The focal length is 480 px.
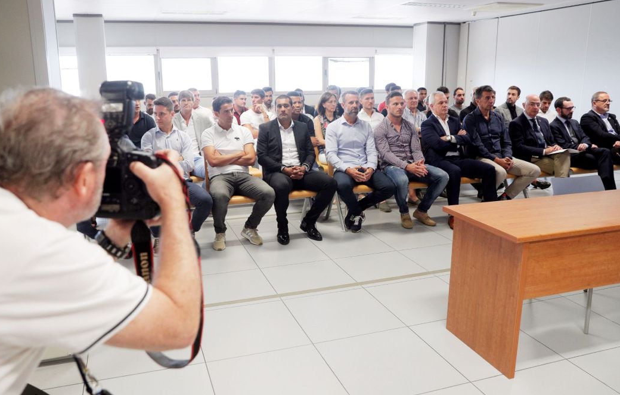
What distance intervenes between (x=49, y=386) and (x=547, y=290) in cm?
245

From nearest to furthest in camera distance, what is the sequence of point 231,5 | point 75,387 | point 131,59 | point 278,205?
point 75,387
point 278,205
point 231,5
point 131,59

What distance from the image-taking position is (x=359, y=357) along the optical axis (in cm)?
251

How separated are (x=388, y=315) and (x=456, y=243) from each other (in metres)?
0.65

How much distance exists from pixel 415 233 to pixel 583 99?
22.0 ft

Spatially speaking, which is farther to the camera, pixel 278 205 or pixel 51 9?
pixel 278 205

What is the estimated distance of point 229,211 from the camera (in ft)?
18.1

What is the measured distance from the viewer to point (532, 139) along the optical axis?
5636mm

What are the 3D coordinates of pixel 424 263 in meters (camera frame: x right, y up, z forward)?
(0.92, -0.53, 3.86)

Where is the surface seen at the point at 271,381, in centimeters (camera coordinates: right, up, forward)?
(-18, -88, 230)

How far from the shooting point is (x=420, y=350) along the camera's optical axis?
257 cm

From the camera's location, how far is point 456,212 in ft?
8.57

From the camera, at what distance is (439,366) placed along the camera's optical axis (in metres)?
2.43

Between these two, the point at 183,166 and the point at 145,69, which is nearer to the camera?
the point at 183,166

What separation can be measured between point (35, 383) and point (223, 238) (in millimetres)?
2103

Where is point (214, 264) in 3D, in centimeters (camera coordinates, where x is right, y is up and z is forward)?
(-77, -54, 387)

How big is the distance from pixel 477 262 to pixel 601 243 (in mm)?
639

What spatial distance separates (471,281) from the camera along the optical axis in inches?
101

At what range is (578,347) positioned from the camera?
8.51 ft

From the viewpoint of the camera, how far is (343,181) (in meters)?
4.60

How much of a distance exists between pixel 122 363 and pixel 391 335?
1.45 m

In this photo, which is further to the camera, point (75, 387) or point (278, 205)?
point (278, 205)

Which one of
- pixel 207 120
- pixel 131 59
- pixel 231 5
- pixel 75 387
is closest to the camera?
pixel 75 387
